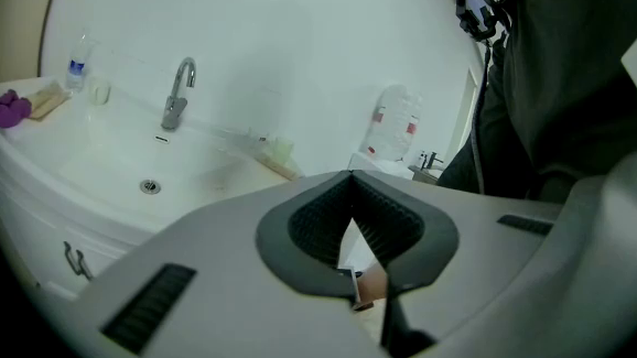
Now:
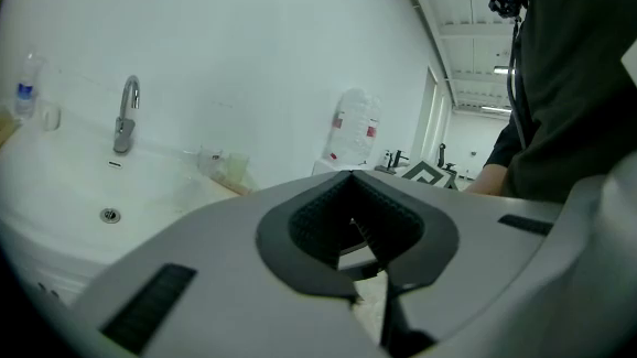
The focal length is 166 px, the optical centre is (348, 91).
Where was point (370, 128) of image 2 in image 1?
[411, 124]
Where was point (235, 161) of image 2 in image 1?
[281, 144]
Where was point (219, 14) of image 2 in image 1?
[272, 7]
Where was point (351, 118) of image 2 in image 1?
[391, 113]
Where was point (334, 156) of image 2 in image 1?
[372, 150]
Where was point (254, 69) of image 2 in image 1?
[303, 60]
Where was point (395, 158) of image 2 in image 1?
[429, 159]
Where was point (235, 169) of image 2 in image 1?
[280, 152]
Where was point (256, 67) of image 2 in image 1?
[305, 58]
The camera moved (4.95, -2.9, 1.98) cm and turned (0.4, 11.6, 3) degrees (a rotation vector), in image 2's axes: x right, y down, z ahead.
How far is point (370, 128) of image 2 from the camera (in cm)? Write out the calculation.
In image 1: (411, 124)
Lens distortion: small
With the camera's turn undone = (411, 124) rotated by (-0.4, -11.6, -3) degrees = (376, 121)
Shift in y = 121 - 128 = -7 px, too small to triangulate
Depth by eye ≈ 95.0 cm
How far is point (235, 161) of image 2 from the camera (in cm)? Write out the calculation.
In image 1: (281, 144)
Lens distortion: too large to triangulate
Depth by eye ≈ 52.1 cm
